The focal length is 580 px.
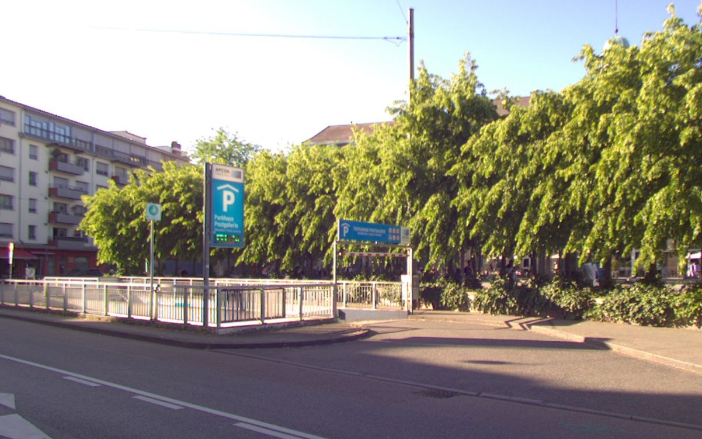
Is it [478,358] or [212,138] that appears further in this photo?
[212,138]

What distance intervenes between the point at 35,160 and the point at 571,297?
2481 inches

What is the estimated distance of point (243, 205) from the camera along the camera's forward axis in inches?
589

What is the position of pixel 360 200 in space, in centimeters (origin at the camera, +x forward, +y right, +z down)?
(2394, 39, -73)

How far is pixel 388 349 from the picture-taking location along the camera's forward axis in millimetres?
11625

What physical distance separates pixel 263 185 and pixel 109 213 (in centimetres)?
1209

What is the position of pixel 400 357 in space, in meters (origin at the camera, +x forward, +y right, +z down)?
(10.79, 0.93, 2.51)

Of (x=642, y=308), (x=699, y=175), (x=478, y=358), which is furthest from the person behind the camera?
(x=642, y=308)

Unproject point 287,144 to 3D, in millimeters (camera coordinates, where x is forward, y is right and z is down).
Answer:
(54687, -5914, -6746)

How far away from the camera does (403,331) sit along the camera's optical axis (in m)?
14.9

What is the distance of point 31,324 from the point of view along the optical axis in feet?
57.6

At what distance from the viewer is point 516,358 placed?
10.4 m

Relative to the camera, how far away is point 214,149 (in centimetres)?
5173

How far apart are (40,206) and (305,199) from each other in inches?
1909

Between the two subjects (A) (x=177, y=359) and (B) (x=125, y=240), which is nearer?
(A) (x=177, y=359)

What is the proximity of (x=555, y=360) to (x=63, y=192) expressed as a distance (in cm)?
6587

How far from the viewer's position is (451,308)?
66.9ft

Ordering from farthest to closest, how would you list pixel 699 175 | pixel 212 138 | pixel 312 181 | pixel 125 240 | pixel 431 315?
pixel 212 138 > pixel 125 240 > pixel 312 181 > pixel 431 315 > pixel 699 175

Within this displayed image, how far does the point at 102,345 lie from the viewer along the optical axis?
1261 cm

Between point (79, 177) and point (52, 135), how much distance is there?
5355mm

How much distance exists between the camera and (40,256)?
61.7 m

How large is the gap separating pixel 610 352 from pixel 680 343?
1508 millimetres
